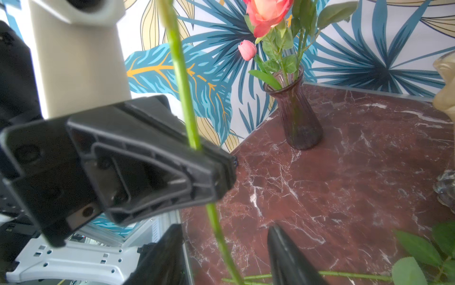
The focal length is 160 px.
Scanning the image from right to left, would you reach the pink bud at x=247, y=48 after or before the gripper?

before

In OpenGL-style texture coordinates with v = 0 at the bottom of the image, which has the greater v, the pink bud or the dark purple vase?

the pink bud

